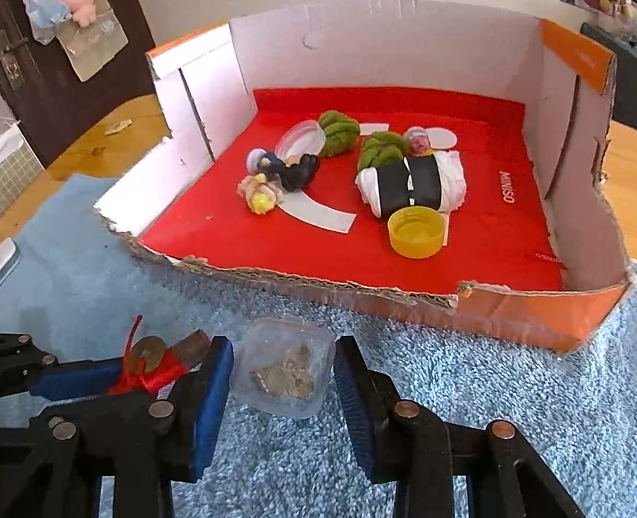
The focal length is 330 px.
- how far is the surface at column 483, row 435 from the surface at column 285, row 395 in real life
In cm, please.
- 6.8cm
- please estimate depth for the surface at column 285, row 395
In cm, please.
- 10.9cm
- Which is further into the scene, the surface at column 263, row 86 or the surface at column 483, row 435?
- the surface at column 263, row 86
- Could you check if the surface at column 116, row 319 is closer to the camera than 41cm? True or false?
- true
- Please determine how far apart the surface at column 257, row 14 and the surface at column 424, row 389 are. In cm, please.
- 31.0cm
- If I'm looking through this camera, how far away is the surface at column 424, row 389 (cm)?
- 12.6cm
